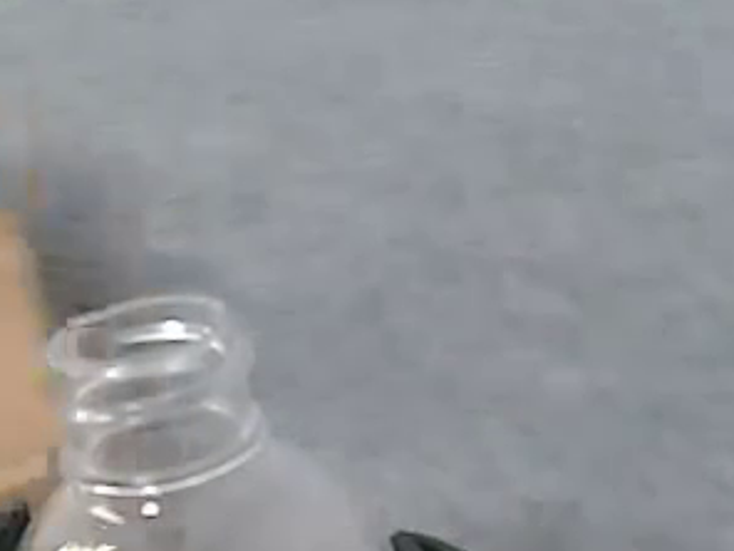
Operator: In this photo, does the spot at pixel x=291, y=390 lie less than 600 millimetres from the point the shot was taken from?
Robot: yep
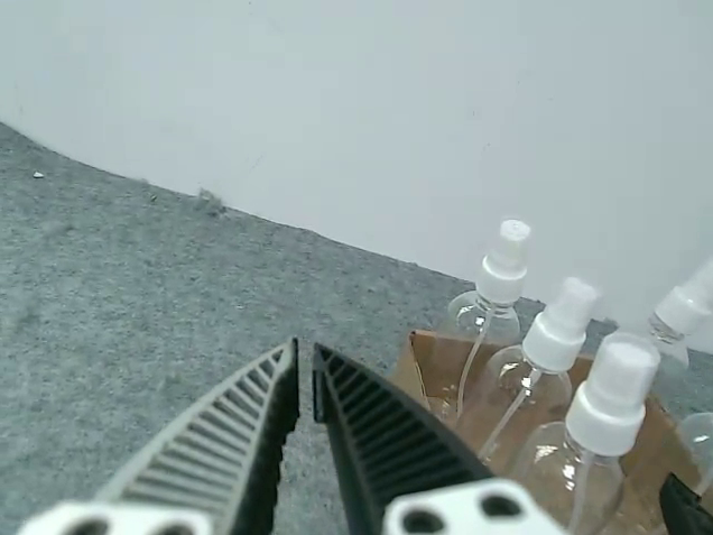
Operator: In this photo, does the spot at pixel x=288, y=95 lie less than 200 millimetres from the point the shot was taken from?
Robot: nope
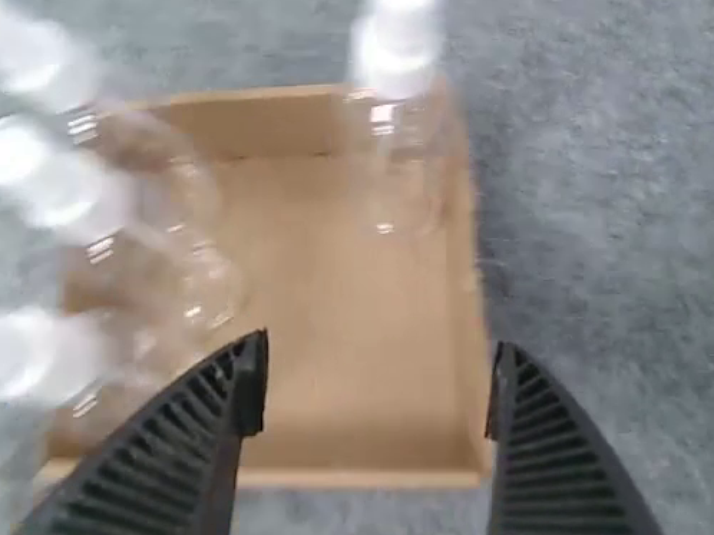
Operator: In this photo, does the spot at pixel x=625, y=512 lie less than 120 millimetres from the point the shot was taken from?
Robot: yep
